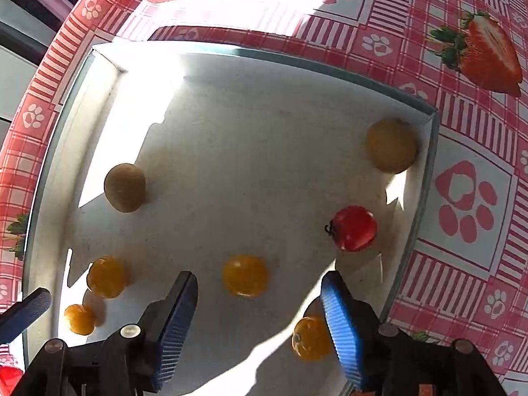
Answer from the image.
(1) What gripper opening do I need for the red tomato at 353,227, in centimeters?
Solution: 2.1 centimeters
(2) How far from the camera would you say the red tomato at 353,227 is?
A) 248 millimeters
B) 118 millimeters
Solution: B
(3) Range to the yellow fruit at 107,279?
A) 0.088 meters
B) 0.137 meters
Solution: B
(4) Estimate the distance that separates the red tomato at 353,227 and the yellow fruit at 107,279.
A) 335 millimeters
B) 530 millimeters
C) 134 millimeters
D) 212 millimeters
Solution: C
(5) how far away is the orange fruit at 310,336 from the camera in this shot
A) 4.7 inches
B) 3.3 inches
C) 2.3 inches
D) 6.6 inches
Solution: A
